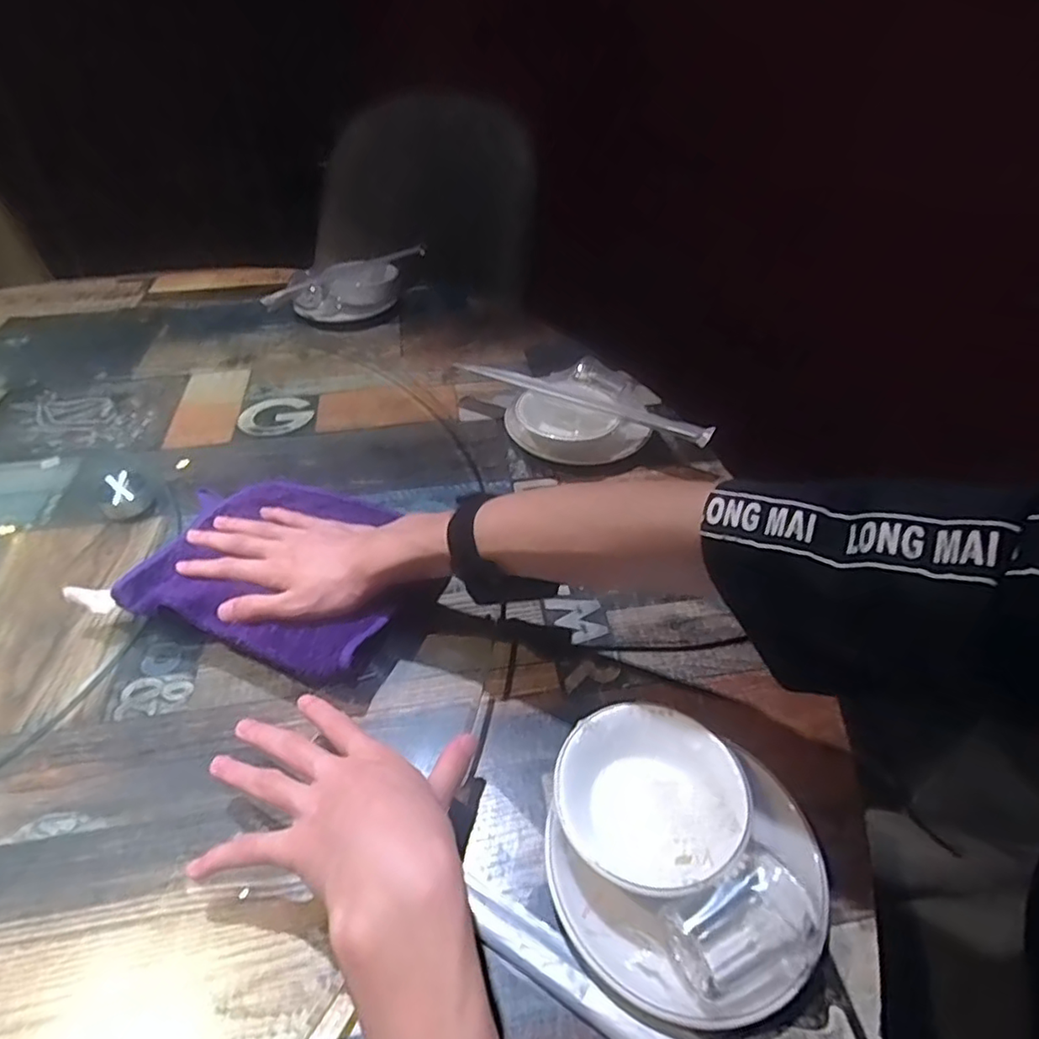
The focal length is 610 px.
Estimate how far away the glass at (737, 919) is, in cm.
32.8
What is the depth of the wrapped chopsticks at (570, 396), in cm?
67.3
